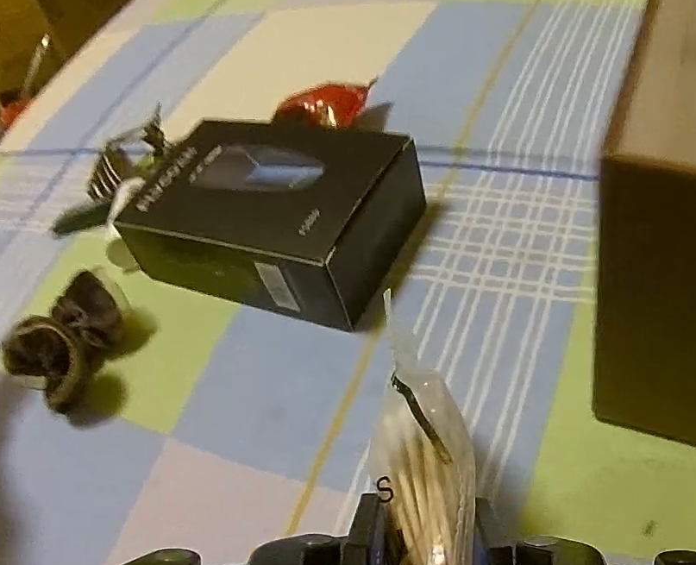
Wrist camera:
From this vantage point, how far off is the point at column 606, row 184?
0.130 meters
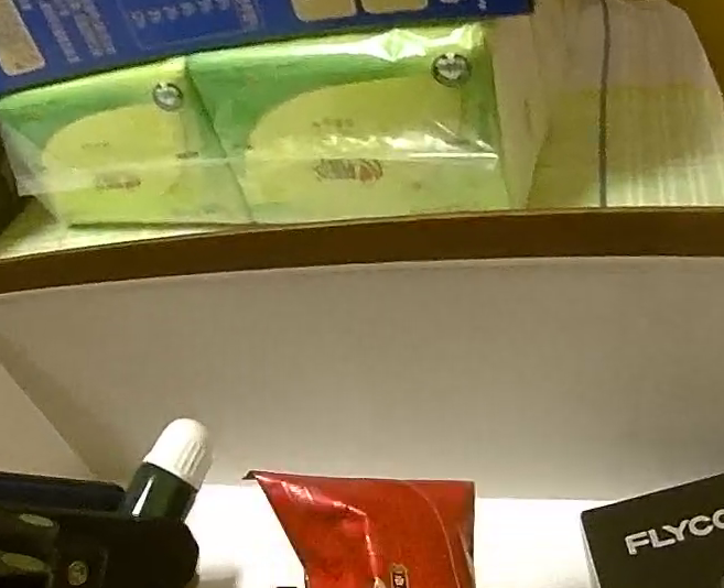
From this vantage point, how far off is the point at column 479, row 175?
0.331 meters
